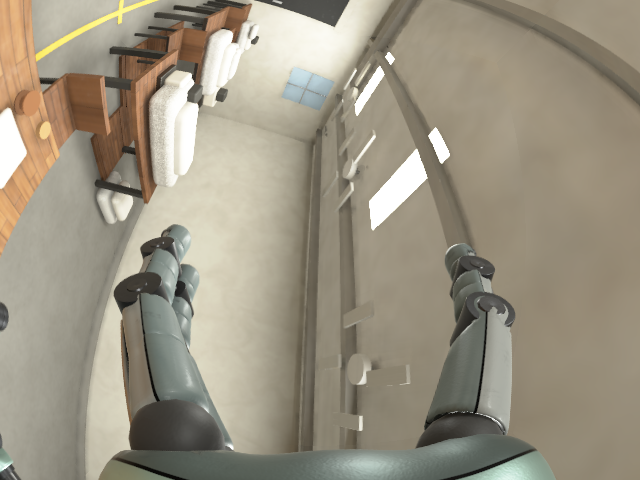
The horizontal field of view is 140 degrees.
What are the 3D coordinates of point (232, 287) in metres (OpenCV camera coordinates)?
(-1.268, 0.688, 3.611)

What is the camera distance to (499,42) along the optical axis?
124.8cm

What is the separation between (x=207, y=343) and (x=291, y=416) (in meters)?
1.511

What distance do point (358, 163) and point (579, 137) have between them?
8.854ft

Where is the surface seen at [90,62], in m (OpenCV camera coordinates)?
(-1.905, -1.473, 1.203)

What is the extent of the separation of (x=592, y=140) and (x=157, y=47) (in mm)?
3997

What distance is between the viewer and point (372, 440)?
5.400 feet

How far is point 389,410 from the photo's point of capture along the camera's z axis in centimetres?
162.0

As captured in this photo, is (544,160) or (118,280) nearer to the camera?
(544,160)

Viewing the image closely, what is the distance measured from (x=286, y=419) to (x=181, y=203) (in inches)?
144.33

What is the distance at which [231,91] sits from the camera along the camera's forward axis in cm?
473.7

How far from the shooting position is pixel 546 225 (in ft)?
3.088

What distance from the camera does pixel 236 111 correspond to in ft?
16.983

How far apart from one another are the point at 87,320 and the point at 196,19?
374.3cm

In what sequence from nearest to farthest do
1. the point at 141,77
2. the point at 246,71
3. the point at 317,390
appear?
the point at 141,77 < the point at 317,390 < the point at 246,71

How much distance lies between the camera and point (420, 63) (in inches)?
89.95

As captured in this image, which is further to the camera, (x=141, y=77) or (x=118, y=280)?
(x=118, y=280)

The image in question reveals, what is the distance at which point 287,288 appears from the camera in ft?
13.027

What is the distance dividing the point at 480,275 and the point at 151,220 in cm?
438.2

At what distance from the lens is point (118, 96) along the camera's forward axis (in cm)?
190.2

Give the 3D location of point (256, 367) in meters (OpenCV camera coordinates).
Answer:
(-0.856, 1.719, 3.178)

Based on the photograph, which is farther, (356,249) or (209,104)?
(209,104)

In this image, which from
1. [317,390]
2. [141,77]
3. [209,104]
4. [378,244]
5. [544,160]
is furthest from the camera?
[209,104]
